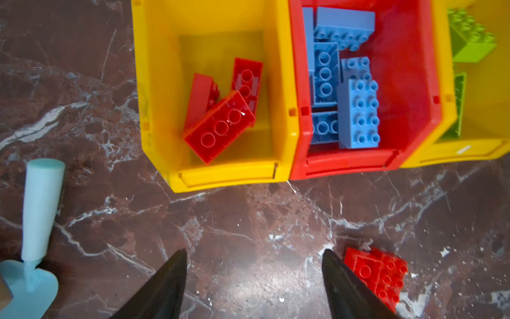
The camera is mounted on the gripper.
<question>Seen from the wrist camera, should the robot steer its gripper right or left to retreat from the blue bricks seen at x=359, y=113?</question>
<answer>left</answer>
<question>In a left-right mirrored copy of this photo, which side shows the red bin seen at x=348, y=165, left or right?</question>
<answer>left</answer>
